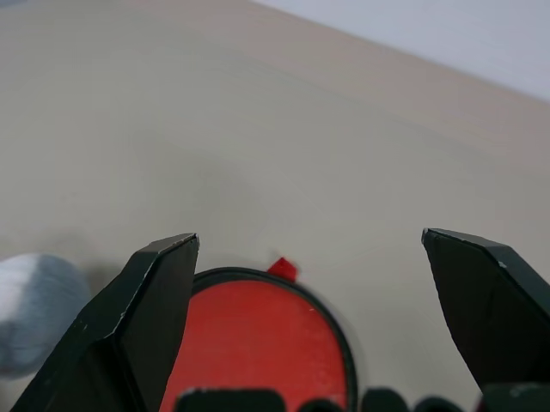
what is distance between point 474,343 and point 477,365
I need it in centimeters.
0.5 centimeters or so.
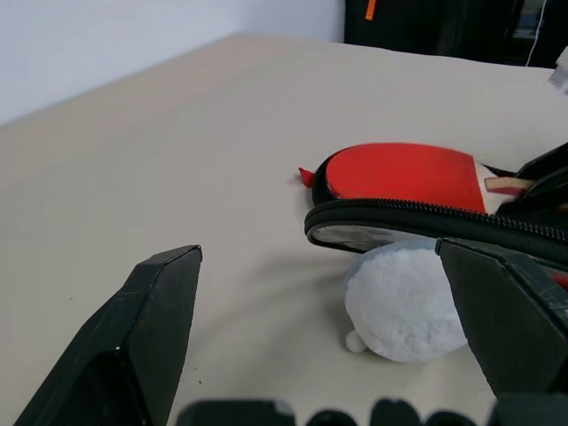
what is distance between point 500,268 and point 480,254
I need it in centimeters.
0.9 centimeters or so.
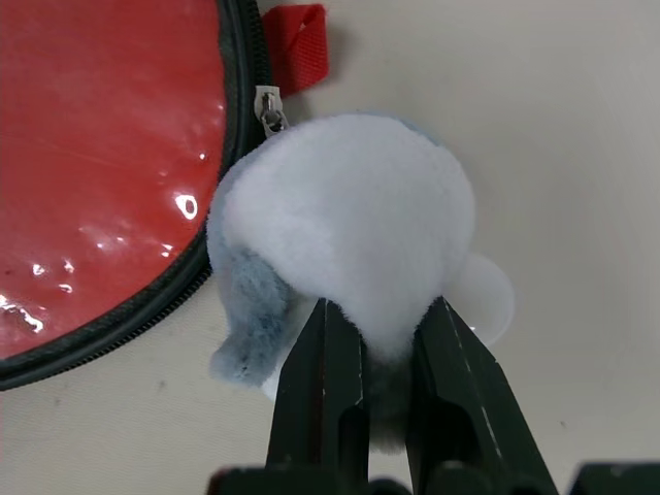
what is distance between point 335,273 and point 194,153
I need it in centimeters.
7.9 centimeters or so.
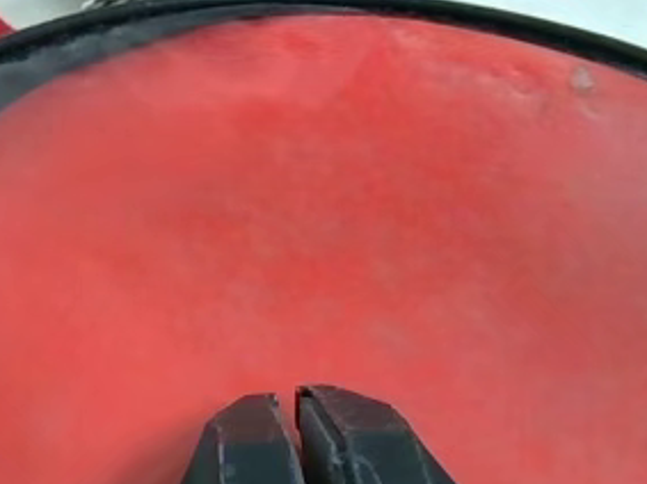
what is distance between point 403,386 and point 291,208
I need it in centimeters.
3.7 centimeters or so.
